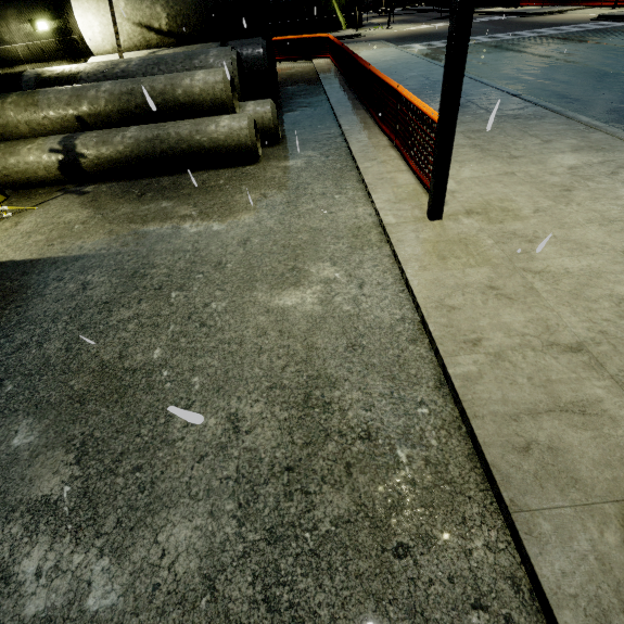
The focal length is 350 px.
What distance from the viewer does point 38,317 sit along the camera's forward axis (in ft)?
14.5

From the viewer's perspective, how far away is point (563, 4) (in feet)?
105

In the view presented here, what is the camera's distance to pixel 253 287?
14.5ft

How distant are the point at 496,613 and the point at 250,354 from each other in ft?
8.62

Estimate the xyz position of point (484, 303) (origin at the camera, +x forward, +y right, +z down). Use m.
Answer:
(3.55, 1.79, -0.09)

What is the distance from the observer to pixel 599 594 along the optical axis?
187 centimetres

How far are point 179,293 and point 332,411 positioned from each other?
2.62 m

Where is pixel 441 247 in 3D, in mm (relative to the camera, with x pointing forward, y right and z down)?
(4361, 1655, -823)

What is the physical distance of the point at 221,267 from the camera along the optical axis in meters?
4.82

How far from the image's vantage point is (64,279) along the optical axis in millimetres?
5010

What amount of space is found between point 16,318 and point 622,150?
9.88 m

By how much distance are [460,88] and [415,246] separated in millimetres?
1824

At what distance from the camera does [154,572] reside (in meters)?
2.31

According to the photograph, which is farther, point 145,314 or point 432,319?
point 145,314

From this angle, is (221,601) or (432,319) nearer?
(221,601)

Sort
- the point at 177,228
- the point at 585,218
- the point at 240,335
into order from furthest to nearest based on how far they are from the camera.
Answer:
the point at 177,228, the point at 585,218, the point at 240,335

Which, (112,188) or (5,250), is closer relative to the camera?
(5,250)

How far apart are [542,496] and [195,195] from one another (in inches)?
269

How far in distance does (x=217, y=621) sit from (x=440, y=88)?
13.6 metres

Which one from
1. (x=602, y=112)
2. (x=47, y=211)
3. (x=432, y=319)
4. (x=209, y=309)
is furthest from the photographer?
(x=602, y=112)

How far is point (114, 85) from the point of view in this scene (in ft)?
24.0

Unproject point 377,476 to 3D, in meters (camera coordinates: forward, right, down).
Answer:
(2.57, 0.48, 1.20)

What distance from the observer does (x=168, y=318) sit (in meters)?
4.14
